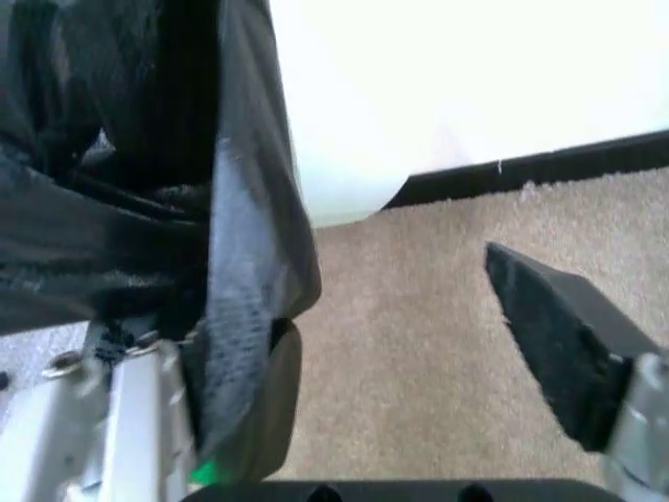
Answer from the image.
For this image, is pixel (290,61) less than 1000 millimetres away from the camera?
yes
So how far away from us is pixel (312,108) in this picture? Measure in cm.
54.4 centimetres
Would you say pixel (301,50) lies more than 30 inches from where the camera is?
no
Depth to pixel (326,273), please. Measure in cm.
64.9 centimetres
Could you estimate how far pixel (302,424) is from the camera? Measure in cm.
52.9 centimetres
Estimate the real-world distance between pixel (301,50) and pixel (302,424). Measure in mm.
425 millimetres
